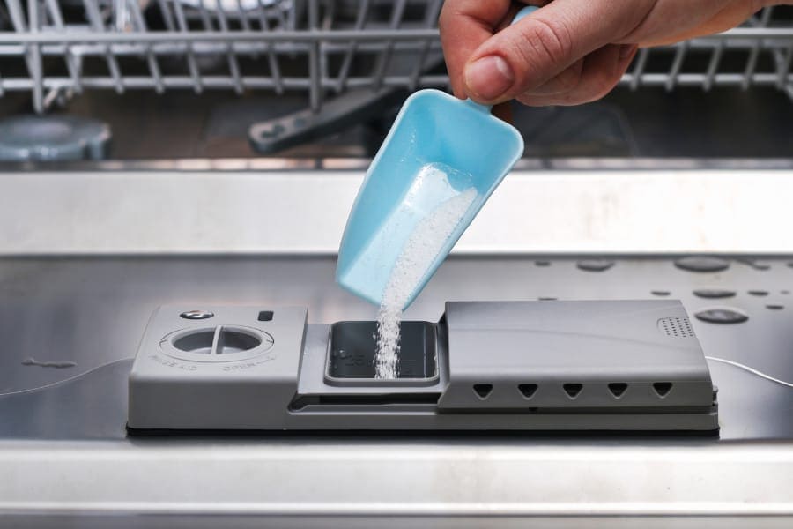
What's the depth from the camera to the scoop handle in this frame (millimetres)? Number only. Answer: 554
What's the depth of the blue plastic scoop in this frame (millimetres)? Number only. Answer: 565
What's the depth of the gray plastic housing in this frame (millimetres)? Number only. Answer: 515
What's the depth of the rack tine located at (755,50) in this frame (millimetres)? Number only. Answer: 704
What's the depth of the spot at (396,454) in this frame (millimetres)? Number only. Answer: 505
